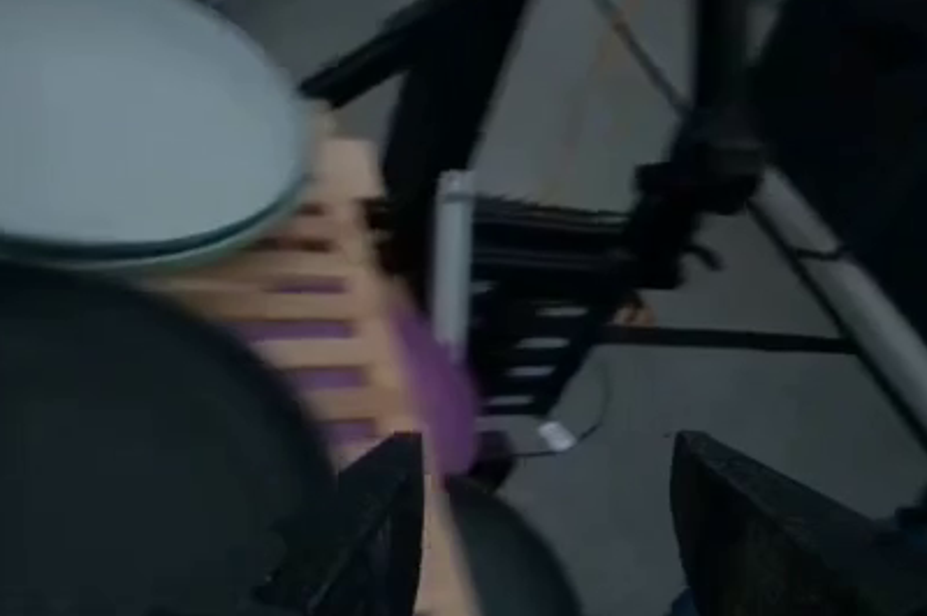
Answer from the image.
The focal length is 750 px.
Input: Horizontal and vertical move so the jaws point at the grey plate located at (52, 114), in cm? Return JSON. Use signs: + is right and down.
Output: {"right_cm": -18.5, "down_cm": -4.0}
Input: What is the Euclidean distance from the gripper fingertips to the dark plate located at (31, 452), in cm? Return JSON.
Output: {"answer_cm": 19.1}
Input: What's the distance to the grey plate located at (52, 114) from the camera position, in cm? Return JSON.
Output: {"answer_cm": 29.4}
